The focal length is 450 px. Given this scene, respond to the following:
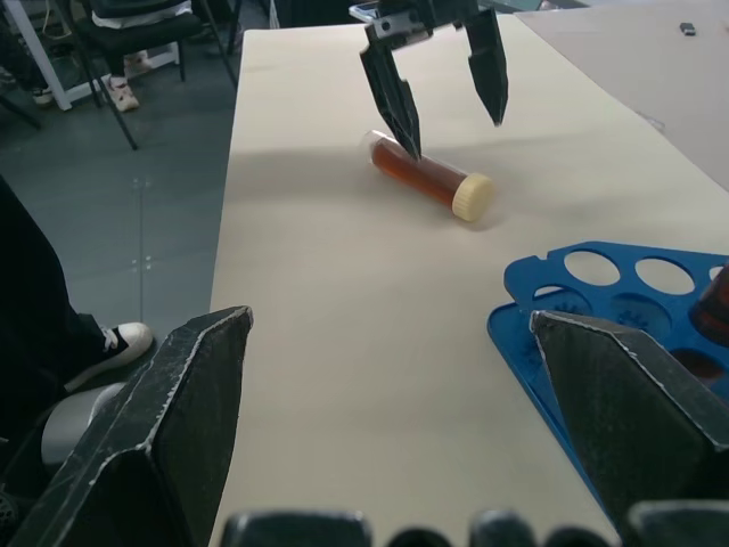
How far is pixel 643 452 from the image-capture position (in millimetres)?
67

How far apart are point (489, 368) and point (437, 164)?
0.495ft

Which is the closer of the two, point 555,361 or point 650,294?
point 555,361

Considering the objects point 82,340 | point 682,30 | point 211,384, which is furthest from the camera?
point 82,340

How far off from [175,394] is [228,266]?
0.243 m

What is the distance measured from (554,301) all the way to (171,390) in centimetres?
20.8

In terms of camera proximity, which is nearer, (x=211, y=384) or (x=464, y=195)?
(x=211, y=384)

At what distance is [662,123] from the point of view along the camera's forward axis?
408 millimetres

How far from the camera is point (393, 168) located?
0.337 m

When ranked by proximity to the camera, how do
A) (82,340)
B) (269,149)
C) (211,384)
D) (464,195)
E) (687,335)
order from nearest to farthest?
(211,384) < (687,335) < (464,195) < (269,149) < (82,340)

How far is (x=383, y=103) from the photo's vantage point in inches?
10.83

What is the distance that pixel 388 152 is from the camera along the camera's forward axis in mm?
341

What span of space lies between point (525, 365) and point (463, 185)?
126mm

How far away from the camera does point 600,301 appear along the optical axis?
0.221 metres

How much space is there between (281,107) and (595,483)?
0.449 meters

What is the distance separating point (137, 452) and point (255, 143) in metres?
0.386

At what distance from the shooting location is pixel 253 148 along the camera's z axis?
401 millimetres

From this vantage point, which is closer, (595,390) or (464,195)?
(595,390)

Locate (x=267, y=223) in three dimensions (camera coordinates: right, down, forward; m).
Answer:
(-0.067, -0.036, 0.325)

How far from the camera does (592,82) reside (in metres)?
0.470

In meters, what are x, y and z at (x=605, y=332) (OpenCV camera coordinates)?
(0.041, 0.010, 0.076)

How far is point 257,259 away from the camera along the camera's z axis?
0.300m

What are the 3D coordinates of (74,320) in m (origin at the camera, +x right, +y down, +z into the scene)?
(-0.580, 0.094, 0.903)
